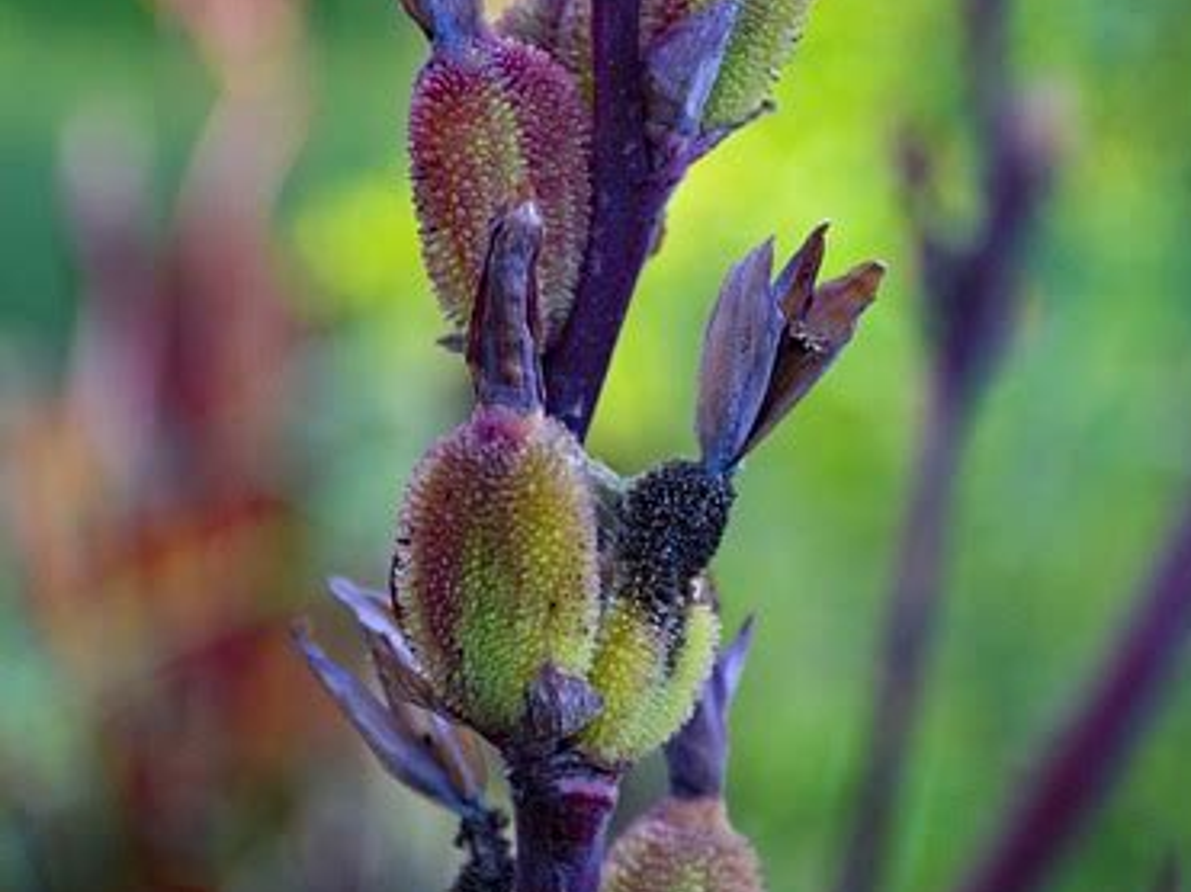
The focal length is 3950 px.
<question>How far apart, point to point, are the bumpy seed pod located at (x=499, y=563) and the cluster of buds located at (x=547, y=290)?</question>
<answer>About 0.9in.</answer>
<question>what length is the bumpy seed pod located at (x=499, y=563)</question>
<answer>About 0.9in.</answer>
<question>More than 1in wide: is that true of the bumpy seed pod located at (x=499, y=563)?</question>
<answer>No.</answer>
